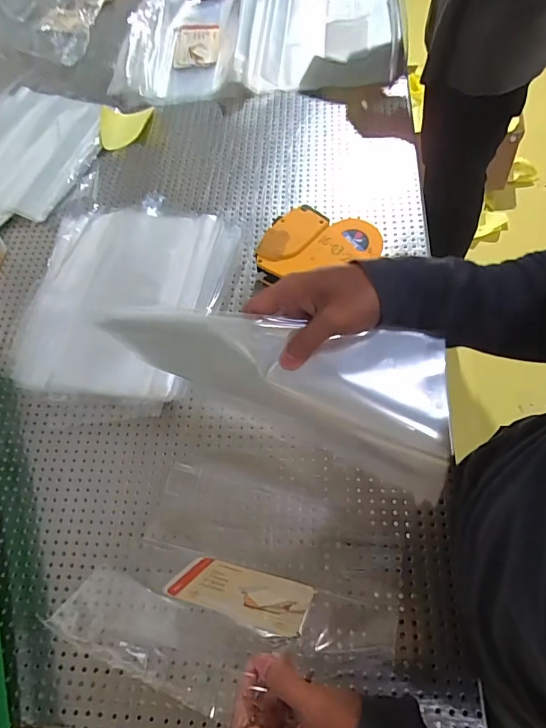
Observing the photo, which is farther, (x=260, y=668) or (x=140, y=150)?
(x=140, y=150)

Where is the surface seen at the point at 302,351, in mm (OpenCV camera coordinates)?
(24, -9, 343)

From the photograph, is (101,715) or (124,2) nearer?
(101,715)

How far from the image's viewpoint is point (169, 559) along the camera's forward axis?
19.57 inches

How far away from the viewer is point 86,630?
1.570 feet

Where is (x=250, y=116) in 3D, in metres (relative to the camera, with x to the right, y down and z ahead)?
(-0.043, -0.480, 0.845)

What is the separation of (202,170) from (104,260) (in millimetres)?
274

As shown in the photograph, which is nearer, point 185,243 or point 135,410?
point 135,410

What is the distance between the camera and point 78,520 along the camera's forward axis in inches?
20.98

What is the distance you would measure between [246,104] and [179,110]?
138mm

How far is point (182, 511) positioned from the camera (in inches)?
20.40

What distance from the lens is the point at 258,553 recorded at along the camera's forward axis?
49.3 cm

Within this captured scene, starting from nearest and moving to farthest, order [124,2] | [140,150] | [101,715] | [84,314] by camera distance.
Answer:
[101,715] → [84,314] → [140,150] → [124,2]

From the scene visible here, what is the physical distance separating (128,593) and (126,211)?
1.799ft

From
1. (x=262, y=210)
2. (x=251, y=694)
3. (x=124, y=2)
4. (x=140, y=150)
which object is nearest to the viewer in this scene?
(x=251, y=694)

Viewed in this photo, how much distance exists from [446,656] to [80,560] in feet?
1.433

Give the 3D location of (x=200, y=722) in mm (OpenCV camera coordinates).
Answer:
(-76, 379, 426)

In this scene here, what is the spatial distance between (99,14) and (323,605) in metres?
1.245

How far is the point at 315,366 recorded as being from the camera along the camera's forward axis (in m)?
0.372

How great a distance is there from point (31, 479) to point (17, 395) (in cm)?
12.9

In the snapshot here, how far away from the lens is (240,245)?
683mm

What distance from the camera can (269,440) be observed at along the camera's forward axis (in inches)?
22.14

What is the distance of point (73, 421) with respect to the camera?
589mm
